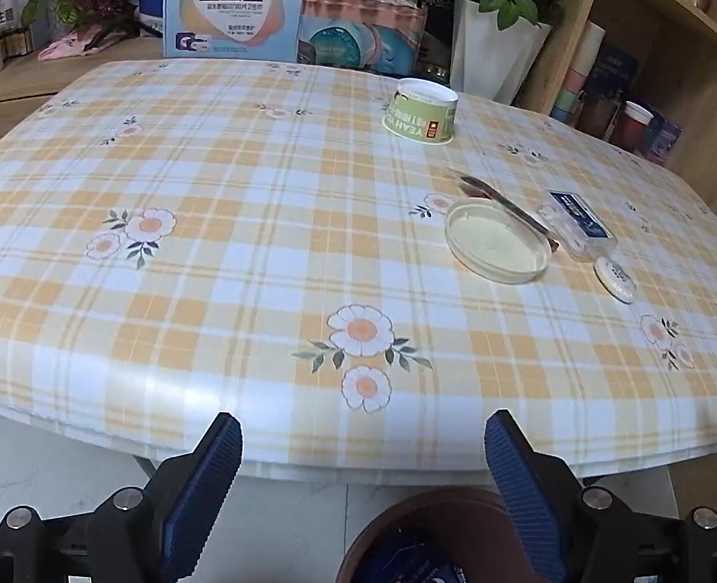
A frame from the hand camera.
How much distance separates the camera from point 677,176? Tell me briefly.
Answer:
Somewhere near 0.688 m.
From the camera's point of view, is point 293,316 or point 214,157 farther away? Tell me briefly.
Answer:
Point 214,157 is farther.
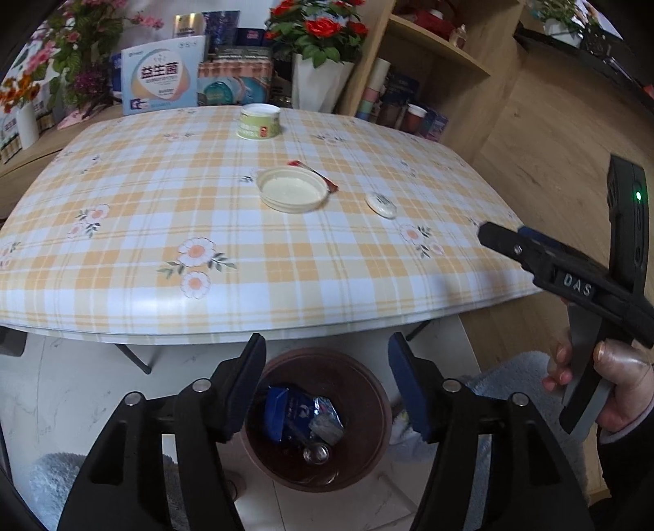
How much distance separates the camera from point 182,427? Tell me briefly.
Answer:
Somewhere near 0.051 m.
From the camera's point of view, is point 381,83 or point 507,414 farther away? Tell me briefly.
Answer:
Point 381,83 is farther.
